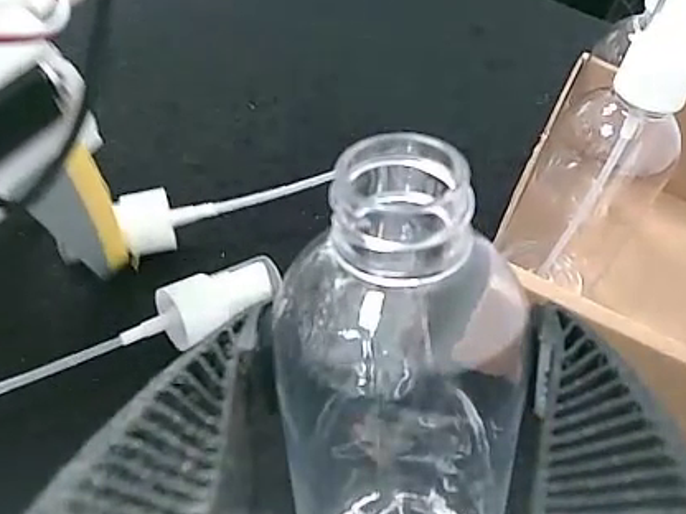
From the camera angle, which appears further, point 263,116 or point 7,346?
point 263,116

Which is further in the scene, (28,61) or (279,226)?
(279,226)

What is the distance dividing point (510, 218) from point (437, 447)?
7.58 inches

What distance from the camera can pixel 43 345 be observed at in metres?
0.281

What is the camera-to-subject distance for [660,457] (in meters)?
0.092

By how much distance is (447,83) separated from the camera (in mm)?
401

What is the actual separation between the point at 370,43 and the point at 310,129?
0.263 feet

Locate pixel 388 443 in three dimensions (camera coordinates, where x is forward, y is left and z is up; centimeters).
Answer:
(11.8, -0.7, -2.9)

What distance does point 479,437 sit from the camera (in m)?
0.119

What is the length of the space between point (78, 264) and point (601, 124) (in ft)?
0.676

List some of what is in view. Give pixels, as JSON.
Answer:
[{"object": "upright clear bottle", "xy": [401, 355]}]

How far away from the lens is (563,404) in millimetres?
106

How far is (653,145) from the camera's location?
24.2 centimetres

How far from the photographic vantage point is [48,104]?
0.207m

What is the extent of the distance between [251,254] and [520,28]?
23.7 centimetres

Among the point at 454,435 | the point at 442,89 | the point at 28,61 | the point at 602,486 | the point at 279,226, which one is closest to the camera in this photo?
the point at 602,486

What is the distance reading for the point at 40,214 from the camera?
0.231 metres

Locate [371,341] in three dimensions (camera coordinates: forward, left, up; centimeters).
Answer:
(11.2, -0.4, -1.3)
